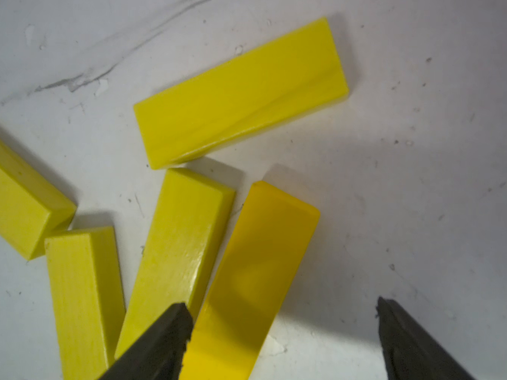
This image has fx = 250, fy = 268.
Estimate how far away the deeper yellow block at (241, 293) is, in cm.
10.3
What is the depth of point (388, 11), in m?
0.10
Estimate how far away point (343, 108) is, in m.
0.11
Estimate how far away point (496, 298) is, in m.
0.10
